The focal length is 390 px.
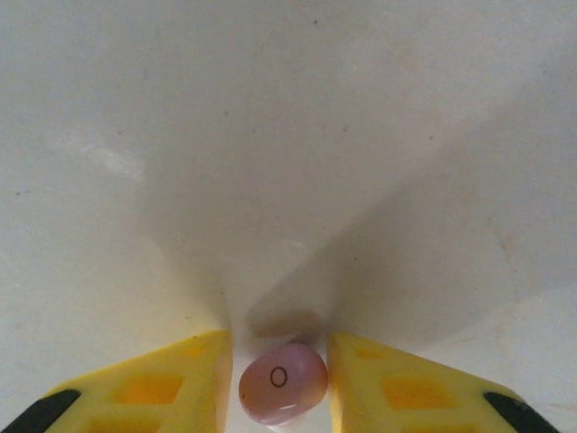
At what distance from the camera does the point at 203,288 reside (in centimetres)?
8.5

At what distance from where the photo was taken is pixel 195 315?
0.09 metres

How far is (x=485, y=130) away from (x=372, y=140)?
20 millimetres

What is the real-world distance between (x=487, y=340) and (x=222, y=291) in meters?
0.07

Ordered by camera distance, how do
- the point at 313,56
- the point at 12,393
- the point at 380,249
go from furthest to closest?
1. the point at 12,393
2. the point at 380,249
3. the point at 313,56

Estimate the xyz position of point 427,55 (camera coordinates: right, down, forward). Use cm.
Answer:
(2.2, -2.5, 6.1)

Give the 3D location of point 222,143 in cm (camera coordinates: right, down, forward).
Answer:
(-1.2, -1.3, 6.7)

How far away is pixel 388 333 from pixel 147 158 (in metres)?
0.07

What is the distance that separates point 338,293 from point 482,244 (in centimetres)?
3.1

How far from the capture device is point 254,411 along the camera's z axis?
8.8 centimetres

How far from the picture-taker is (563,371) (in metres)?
0.10

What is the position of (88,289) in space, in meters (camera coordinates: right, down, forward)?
(-0.044, 0.016, 0.084)

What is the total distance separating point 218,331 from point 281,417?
0.077ft

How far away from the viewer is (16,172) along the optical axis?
69mm

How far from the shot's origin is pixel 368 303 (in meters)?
0.09

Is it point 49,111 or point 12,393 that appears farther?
point 12,393

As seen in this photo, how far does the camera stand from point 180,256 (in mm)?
80

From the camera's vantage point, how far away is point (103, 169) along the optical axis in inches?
2.72

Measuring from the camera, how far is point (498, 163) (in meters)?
0.07

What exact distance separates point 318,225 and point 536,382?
0.08 meters

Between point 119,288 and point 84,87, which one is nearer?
point 84,87

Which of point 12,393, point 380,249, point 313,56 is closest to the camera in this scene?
point 313,56
